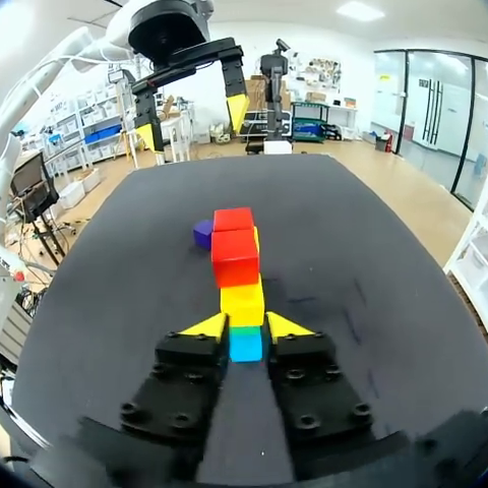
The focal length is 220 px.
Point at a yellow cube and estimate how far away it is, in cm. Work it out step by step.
Position in the image: (242, 302)
Opposite edges: (220, 303), (264, 300)
Apparent size = sqrt((264 - 220)^2 + (303 - 300)^2) = 44 px
Real size: about 3.0 cm
Depth = focal length * real size / apparent size = 220 * 3.0 / 44 = 15.0 cm
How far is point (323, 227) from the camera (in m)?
0.35
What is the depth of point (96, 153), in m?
3.40
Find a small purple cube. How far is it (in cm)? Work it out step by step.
Position in the image: (203, 229)
Opposite edges: (203, 221), (203, 248)
Apparent size = 248 - 221 = 27 px
Real size: about 4.1 cm
Depth = focal length * real size / apparent size = 220 * 4.1 / 27 = 33.4 cm
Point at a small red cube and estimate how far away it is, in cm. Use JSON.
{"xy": [235, 254], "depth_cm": 13.7}
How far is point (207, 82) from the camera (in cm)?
315.0
